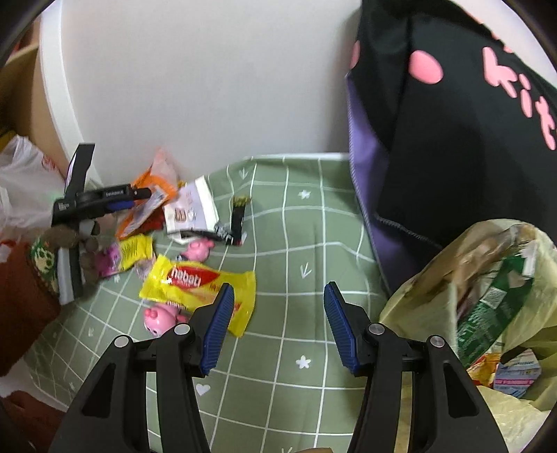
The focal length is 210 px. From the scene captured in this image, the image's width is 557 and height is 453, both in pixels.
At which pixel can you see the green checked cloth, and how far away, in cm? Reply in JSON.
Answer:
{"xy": [306, 251], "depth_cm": 22.9}

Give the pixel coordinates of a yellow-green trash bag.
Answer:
(487,306)

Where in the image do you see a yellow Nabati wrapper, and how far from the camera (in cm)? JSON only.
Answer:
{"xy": [198, 282], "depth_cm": 22.5}

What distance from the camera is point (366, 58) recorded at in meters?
0.151

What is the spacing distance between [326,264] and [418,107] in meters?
0.182

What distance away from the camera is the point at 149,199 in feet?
1.034

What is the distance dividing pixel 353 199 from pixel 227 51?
264 millimetres

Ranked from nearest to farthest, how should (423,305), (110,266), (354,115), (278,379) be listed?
(423,305), (278,379), (354,115), (110,266)

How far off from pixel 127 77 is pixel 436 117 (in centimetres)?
44.2

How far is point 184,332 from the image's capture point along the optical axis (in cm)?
6.8

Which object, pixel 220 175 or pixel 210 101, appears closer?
pixel 210 101

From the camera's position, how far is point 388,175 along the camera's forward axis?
0.192m

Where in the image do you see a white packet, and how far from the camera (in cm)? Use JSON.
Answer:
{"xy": [191, 209], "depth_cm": 30.0}

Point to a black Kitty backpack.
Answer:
(452, 122)

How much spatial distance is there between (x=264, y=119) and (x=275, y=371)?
12.31 inches

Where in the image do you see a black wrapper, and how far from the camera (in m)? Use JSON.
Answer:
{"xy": [238, 216], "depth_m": 0.280}

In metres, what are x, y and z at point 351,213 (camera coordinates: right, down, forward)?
(0.086, -0.024, 0.243)

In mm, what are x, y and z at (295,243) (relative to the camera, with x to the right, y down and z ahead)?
(20, 11, 239)

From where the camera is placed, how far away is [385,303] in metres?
0.197

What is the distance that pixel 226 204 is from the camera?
1.069 feet

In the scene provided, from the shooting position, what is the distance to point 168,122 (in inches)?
11.40

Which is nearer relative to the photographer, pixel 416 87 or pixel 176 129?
pixel 416 87

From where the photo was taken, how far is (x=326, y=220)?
0.770ft
